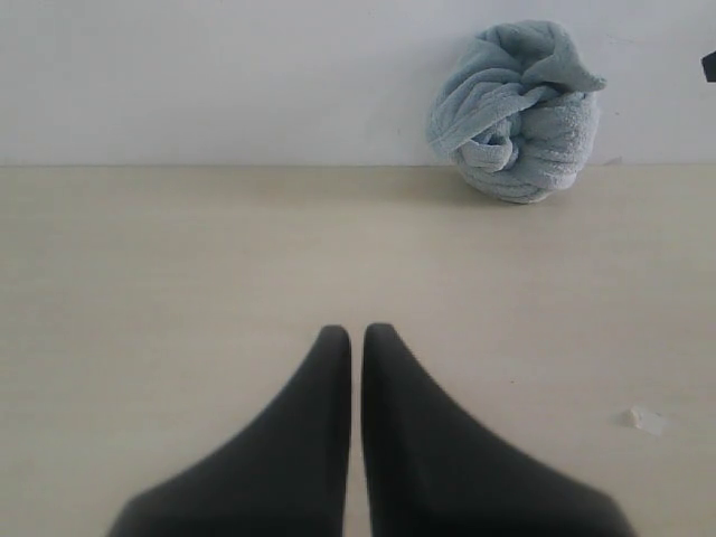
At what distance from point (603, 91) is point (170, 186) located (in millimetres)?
520

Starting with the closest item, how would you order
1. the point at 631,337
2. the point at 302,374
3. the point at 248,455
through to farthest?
the point at 248,455, the point at 302,374, the point at 631,337

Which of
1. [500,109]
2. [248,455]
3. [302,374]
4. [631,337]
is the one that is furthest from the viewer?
[500,109]

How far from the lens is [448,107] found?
55.1cm

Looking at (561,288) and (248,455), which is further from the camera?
(561,288)

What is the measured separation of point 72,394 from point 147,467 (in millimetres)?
87

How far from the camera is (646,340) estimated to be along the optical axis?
1.386 feet

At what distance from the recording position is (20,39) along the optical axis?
1.955 ft

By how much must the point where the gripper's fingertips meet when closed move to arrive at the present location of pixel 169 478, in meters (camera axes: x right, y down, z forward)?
(-0.107, 0.101, 0.194)

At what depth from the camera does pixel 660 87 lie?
0.65 metres

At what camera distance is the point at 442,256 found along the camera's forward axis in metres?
0.52

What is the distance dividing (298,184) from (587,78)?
1.080ft

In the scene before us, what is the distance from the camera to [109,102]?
2.099ft

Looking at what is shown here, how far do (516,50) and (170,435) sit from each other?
476 millimetres

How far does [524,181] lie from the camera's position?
1.893ft

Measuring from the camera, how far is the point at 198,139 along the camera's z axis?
67.2cm

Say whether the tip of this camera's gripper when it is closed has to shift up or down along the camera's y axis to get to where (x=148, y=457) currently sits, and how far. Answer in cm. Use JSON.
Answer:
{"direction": "down", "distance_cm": 9.3}

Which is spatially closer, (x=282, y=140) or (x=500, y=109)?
(x=500, y=109)

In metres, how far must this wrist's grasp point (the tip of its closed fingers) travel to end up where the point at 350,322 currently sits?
0.32

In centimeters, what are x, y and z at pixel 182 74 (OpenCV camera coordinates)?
(-19.4, -19.0, 62.3)

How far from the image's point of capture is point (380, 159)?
697mm

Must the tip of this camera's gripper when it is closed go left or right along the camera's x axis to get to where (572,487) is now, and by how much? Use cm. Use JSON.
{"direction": "right", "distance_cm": 2.1}

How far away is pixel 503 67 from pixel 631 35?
182 millimetres

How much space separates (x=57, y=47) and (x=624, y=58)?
0.63 metres

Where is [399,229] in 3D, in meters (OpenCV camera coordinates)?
(0.046, -0.014, 0.565)

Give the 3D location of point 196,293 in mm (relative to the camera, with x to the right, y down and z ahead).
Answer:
(-134, 42, 465)

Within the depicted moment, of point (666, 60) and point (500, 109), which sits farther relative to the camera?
point (666, 60)
